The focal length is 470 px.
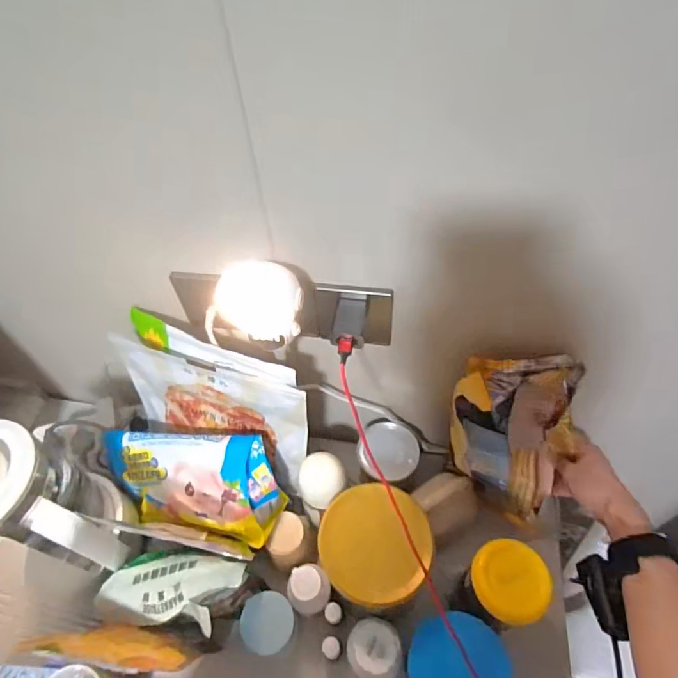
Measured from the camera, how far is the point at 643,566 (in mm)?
427

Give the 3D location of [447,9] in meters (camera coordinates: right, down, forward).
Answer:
(0.113, -0.346, 0.488)

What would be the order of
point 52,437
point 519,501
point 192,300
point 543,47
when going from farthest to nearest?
point 52,437 > point 519,501 > point 192,300 > point 543,47

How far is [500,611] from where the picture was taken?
18.13 inches

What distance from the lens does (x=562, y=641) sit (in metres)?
0.60

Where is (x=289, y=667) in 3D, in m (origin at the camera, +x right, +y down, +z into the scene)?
(-0.063, 0.410, 0.596)

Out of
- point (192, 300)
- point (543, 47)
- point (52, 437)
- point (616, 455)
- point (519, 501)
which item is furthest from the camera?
point (616, 455)

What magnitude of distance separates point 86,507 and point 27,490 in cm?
13.8

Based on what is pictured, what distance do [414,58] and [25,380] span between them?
32.91 inches

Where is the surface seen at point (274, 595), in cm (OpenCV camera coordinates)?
(-8.0, 31.7, 58.8)

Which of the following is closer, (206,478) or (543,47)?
(543,47)

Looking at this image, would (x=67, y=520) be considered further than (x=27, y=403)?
No

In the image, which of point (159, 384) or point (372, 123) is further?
point (159, 384)

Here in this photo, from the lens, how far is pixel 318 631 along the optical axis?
61.2 centimetres

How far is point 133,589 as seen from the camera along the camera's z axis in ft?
1.75

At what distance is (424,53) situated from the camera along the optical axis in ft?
1.63

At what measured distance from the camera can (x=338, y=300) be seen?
0.51 metres

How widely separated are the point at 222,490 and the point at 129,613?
0.16 m

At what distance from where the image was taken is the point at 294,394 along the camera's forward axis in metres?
0.53

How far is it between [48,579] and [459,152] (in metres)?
0.66

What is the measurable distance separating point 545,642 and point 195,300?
593 millimetres

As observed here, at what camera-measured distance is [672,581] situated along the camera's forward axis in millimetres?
406

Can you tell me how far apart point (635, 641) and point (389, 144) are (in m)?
0.51
